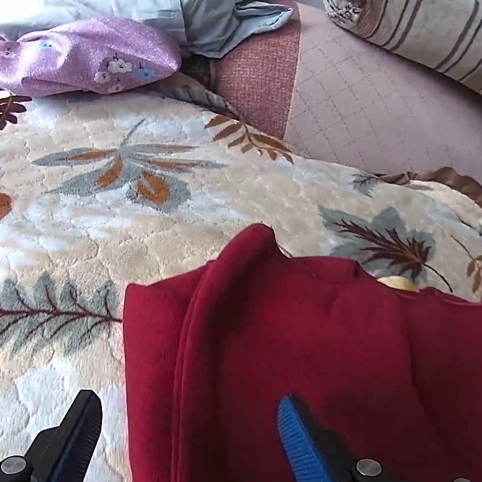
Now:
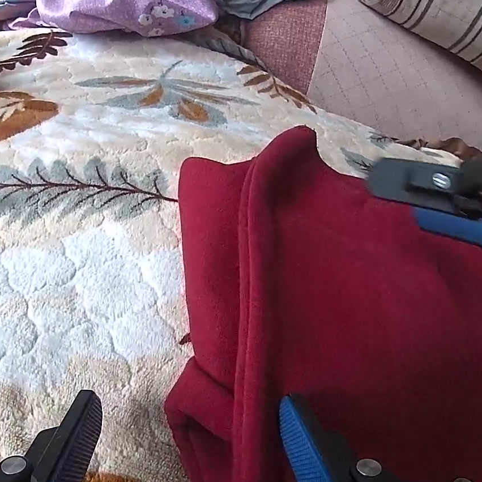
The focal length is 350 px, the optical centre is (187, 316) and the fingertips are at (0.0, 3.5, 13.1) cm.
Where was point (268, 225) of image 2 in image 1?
[210, 359]
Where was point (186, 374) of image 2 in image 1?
out of view
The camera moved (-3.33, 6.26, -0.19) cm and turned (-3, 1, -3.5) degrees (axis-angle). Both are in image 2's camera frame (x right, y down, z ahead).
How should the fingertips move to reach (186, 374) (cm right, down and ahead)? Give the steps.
Match in image 1: out of view, so can't triangulate
Depth ~ 13.8 cm
Right of the camera = (x - centre x) * depth / focal length = (186 - 187) * 13.8 / 350 = 0.0 cm
Down from the camera = (y - centre y) * depth / focal length = (374 - 316) * 13.8 / 350 = 2.3 cm
Offset = (right, down, depth) - fingertips = (0.0, 2.3, 13.8) - (0.0, 3.5, 13.1) = (0.0, -1.2, 0.7) cm
Between the fingers? maybe
